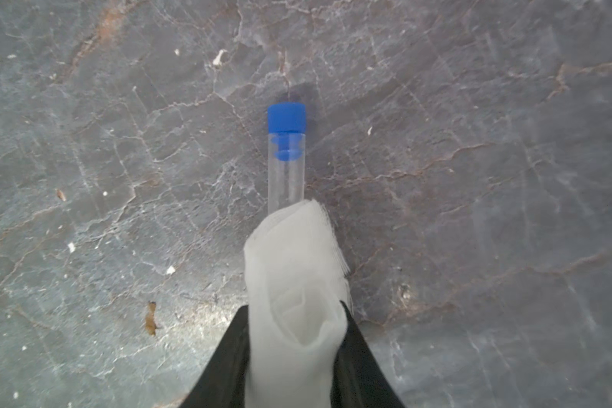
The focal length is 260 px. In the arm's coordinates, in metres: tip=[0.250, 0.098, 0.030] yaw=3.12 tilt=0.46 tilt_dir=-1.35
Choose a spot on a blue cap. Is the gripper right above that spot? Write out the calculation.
Blue cap: at (285, 114)
Where the gripper would land: (296, 295)
Error right in the picture ≈ -0.005 m
Error up in the picture ≈ 0.076 m
Picture right, in the arm's axes = (cos(yaw), sin(yaw)) = (cos(3.12), sin(3.12)) = (-1.000, 0.022)
Picture up, in the arm's axes = (-sin(yaw), cos(yaw)) = (-0.022, -1.000)
Move = error right × picture right + error up × picture up = -0.005 × (-1.000, 0.022) + 0.076 × (-0.022, -1.000) = (0.003, -0.076) m
New position = tip + move = (0.250, 0.098) + (0.003, -0.076) = (0.253, 0.022) m
Distance to move = √(0.003² + (-0.076)²) = 0.076 m
Lined up (within 0.02 m)? 0.076 ≥ 0.02, so no
